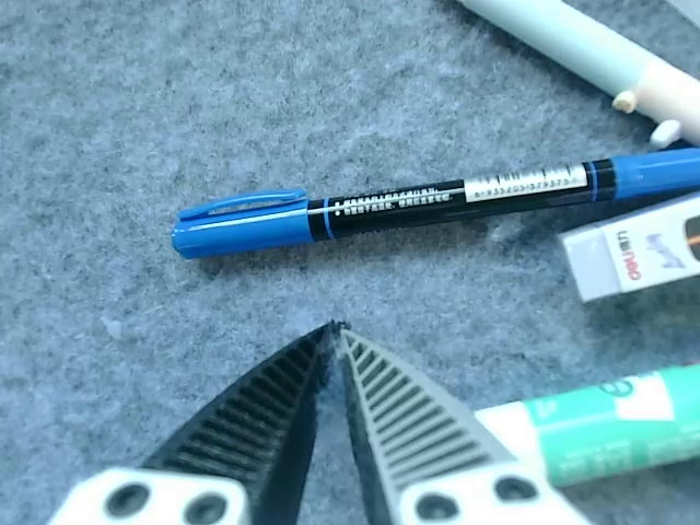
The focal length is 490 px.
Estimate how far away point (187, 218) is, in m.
0.137
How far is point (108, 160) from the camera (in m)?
0.151
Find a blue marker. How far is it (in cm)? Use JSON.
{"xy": [436, 201], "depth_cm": 12.6}
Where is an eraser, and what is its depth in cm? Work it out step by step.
Position in the image: (633, 259)
Edge pixels: (629, 215), (650, 286)
Apparent size = √((650 - 629)² + (286 - 215)²) = 74 px
Physical size ≈ 1.7 cm
Distance = focal length × physical size / apparent size = 490 × 1.7 / 74 = 11.3 cm
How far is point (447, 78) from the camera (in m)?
0.137
